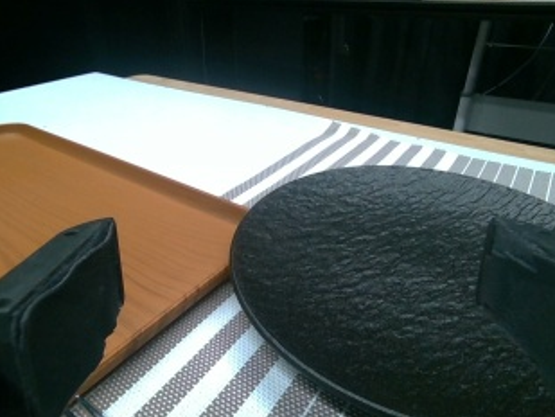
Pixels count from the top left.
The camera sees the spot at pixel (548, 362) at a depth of 7.5cm.
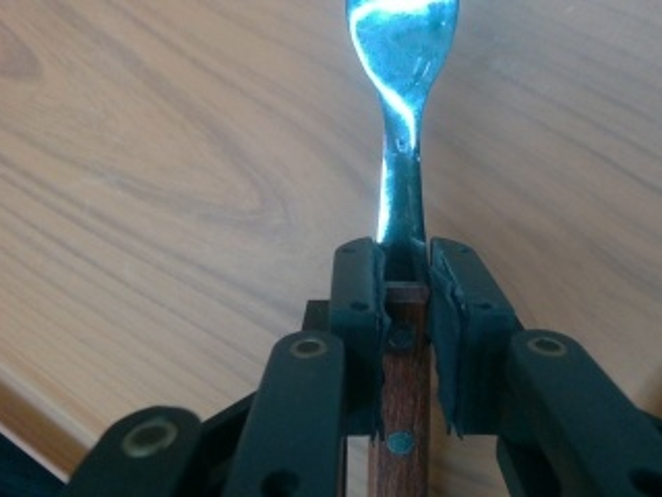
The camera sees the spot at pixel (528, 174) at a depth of 12.1cm.
